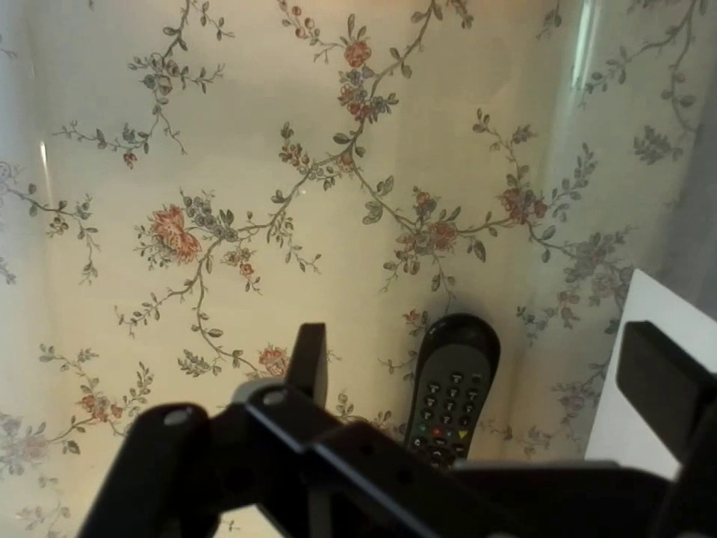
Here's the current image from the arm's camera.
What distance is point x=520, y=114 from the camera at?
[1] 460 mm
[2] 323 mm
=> 2
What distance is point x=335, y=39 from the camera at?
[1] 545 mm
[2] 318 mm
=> 2
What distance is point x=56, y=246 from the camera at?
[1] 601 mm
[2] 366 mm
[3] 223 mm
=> 2
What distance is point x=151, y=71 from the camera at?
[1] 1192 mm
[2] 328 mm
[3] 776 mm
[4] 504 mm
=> 2
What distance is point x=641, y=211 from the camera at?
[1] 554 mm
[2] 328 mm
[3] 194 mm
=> 2
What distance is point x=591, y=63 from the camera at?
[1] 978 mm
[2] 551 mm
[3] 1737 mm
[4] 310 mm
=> 4
